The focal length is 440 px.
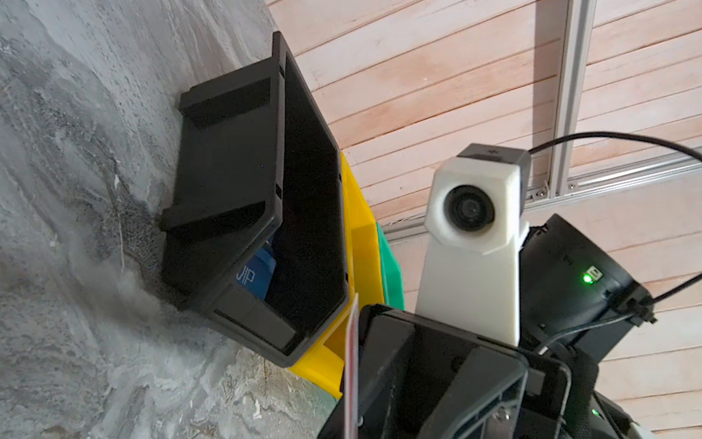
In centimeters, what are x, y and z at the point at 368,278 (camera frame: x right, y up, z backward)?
(1.8, -5.9, -45.7)

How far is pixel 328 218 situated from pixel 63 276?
0.202m

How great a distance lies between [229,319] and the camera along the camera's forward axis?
247 mm

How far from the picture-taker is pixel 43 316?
0.582ft

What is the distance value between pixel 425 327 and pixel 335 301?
129mm

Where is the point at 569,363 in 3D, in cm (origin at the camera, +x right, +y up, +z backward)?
(12.7, -7.9, -25.2)

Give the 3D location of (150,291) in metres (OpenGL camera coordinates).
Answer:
(-0.112, -0.038, -0.240)

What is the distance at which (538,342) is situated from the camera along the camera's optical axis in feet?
0.814

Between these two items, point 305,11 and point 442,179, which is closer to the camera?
point 442,179

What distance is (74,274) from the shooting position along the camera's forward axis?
196 millimetres

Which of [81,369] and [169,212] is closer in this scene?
[81,369]

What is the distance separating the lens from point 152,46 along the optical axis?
0.299 m

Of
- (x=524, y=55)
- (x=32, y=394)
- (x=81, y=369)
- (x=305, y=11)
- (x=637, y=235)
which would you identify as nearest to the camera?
(x=32, y=394)

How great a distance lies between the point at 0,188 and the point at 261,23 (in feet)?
1.280

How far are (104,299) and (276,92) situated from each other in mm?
148

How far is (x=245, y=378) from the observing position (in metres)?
0.311

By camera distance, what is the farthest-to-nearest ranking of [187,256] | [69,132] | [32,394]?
[187,256] > [69,132] > [32,394]

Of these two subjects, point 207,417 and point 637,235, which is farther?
point 637,235

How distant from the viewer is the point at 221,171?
0.871 ft

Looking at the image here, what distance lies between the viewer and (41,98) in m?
0.204

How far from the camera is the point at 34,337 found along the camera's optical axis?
0.171 metres

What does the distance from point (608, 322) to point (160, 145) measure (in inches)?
11.13

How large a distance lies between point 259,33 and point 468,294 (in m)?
0.404
